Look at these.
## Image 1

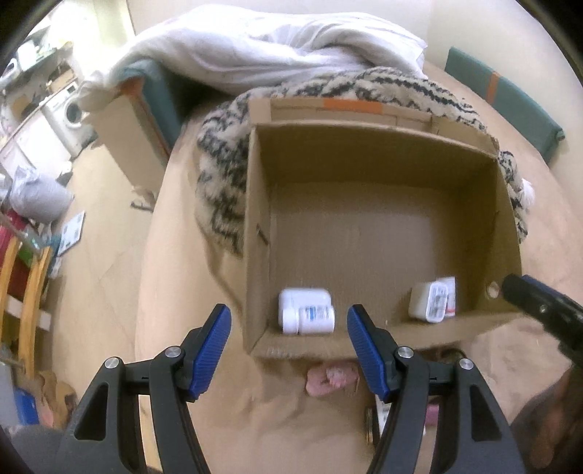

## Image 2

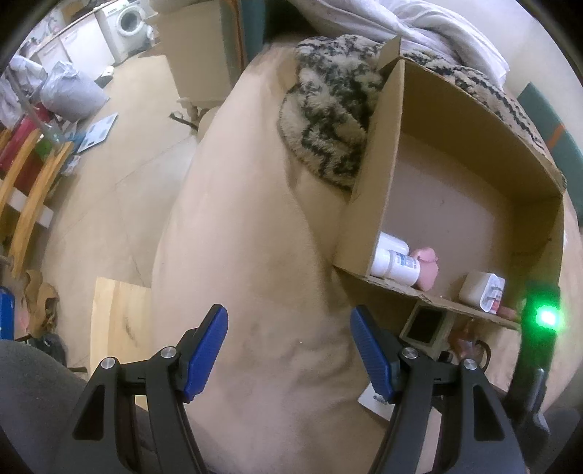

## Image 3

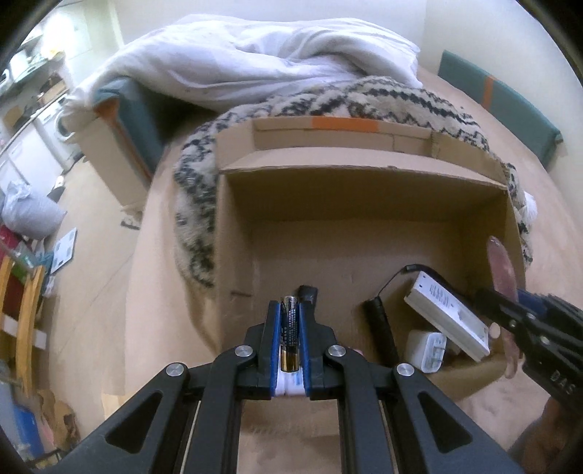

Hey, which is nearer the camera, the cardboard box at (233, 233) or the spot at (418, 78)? The cardboard box at (233, 233).
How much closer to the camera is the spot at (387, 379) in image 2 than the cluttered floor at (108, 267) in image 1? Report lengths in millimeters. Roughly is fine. 740 mm.
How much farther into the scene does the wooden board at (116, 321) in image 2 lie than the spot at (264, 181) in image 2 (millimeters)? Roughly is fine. 234 mm.
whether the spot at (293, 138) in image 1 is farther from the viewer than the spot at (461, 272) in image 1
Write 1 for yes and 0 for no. 0
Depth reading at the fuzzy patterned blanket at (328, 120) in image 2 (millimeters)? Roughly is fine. 202 mm.
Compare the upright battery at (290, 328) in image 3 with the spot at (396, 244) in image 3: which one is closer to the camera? The upright battery at (290, 328) in image 3.
